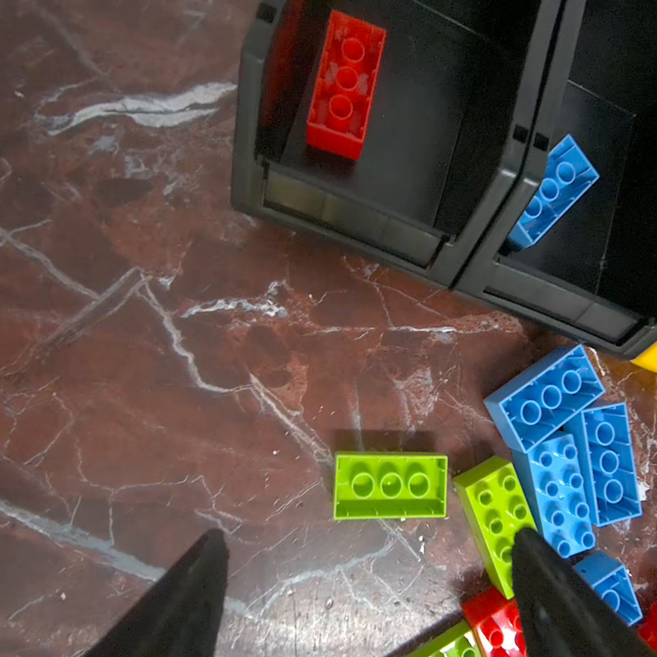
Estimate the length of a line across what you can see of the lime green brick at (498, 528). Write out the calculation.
Physical size ≈ 3.4 cm
Edge pixels: (475, 537), (531, 516)
Size in pixels = √((531 - 475)² + (537 - 516)²) = 60 px
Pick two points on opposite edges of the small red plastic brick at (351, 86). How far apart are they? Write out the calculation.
Physical size ≈ 3.2 cm
Edge pixels: (317, 79), (374, 91)
Size in pixels = √((374 - 317)² + (91 - 79)²) = 58 px
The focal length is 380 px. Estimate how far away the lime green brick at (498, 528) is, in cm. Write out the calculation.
Depth = focal length × physical size / size in pixels = 380 × 3.4 / 60 = 21.5 cm
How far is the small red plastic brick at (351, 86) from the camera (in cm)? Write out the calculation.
Depth = focal length × physical size / size in pixels = 380 × 3.2 / 58 = 21.0 cm
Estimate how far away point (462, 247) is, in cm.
18.7
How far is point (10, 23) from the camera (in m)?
0.199
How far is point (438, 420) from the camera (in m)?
0.231
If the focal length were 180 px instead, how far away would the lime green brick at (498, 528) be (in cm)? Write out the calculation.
Depth = focal length × physical size / size in pixels = 180 × 3.4 / 60 = 10.2 cm
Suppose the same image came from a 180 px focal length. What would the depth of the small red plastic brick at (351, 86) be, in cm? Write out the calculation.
Depth = focal length × physical size / size in pixels = 180 × 3.2 / 58 = 9.9 cm
